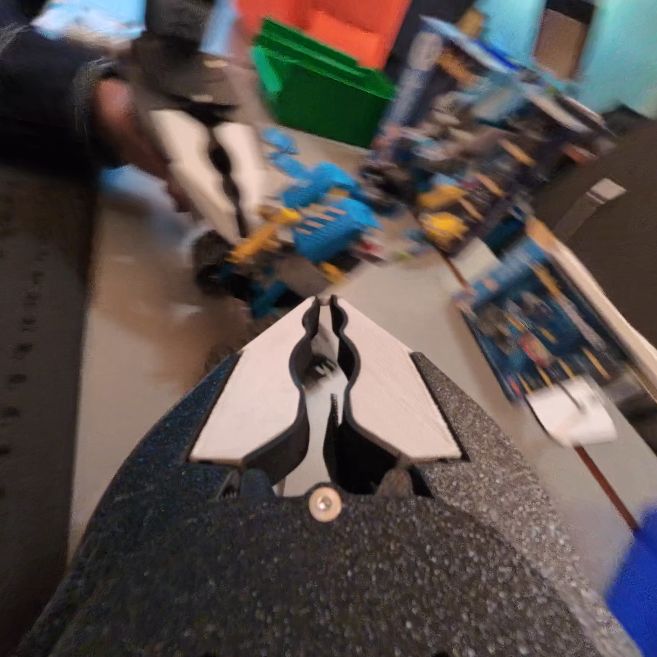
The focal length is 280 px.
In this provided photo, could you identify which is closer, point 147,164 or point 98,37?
point 147,164

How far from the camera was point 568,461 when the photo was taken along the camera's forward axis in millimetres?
340

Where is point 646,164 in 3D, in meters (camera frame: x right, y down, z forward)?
(0.359, -0.185, 0.311)

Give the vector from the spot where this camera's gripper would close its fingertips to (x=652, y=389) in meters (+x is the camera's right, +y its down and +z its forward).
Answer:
(0.311, 0.074, 0.111)

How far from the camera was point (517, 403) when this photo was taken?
0.363 meters

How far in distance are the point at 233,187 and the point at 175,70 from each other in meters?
0.087

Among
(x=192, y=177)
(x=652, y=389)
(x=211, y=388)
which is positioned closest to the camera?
(x=211, y=388)

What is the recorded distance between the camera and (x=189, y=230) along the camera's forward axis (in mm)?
313

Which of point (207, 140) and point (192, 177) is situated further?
point (207, 140)

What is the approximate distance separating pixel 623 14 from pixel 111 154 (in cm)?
488.5

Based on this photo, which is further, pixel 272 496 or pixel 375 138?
pixel 375 138

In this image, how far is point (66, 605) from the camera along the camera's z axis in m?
0.043

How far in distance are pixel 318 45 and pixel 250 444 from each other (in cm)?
84.2

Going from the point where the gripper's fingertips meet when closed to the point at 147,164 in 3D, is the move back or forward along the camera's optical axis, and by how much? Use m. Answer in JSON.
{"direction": "forward", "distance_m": 0.099}

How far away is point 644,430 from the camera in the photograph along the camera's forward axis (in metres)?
1.487

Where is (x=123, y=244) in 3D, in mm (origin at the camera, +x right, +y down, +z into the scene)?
(-202, -82, 272)

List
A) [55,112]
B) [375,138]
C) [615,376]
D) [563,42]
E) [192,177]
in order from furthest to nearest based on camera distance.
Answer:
[563,42], [375,138], [615,376], [55,112], [192,177]

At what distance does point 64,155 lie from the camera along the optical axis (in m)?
0.263

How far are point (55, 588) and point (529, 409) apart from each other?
18.35 inches

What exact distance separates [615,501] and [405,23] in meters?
1.603

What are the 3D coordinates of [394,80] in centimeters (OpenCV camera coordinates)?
(22.4, -84.3, 93.6)

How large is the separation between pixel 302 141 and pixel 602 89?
14.213 ft

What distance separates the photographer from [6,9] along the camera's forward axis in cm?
23.2

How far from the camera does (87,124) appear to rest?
245 mm

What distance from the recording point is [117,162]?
0.278 m

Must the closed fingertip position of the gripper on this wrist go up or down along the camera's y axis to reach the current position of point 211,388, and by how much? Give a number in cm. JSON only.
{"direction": "down", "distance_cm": 3.3}

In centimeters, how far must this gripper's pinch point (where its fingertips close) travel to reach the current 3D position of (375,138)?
62.8
